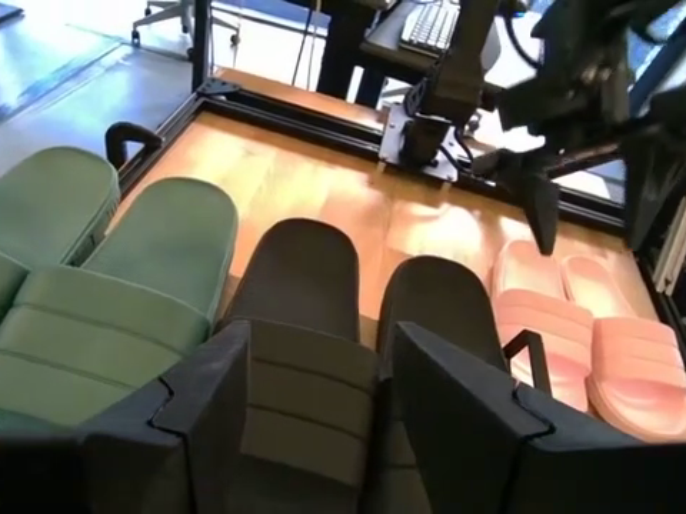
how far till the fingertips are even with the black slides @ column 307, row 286 Roughly 0.161 meters
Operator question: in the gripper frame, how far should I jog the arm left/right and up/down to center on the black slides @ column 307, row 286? Right: 0.004 meters; down: 0.053 meters
